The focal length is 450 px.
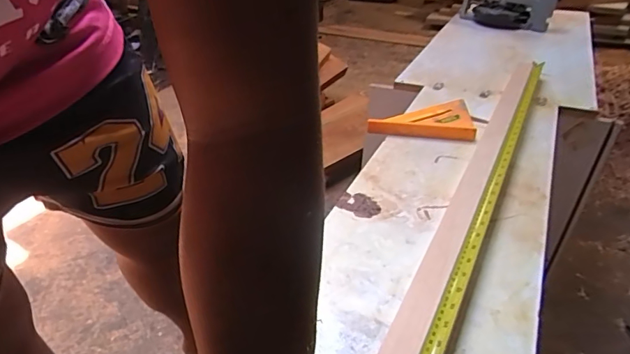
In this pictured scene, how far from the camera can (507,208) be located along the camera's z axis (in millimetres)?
648

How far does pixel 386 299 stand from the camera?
490 mm

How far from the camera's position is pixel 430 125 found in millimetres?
855

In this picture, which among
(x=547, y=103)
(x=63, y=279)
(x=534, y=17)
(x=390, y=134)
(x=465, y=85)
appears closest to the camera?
(x=390, y=134)

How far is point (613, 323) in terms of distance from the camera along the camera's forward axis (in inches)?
44.34

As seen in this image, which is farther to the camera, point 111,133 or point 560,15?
point 560,15

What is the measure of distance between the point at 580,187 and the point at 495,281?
606 millimetres

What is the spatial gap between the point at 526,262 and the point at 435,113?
1.380 feet

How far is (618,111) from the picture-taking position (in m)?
1.787

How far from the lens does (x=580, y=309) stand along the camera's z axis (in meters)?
1.179

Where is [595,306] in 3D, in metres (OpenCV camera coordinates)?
(0.685, 0.324, 1.168)

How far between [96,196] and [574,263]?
126.4cm

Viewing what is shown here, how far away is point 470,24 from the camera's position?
1.515 meters

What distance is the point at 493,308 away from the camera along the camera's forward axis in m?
0.484

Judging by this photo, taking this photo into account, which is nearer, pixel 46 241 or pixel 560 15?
pixel 46 241

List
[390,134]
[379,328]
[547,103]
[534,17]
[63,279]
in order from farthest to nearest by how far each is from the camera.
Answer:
[534,17]
[63,279]
[547,103]
[390,134]
[379,328]

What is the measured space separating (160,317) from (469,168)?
0.819m

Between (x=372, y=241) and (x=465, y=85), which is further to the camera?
(x=465, y=85)

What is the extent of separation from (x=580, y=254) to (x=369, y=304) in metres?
1.096

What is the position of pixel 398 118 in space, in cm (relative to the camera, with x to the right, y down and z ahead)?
(14.8, -10.3, 85.5)

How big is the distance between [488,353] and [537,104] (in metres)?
0.668

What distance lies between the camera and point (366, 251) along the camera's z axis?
0.555m

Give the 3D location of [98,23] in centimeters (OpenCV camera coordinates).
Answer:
(-23.0, -16.2, 47.1)
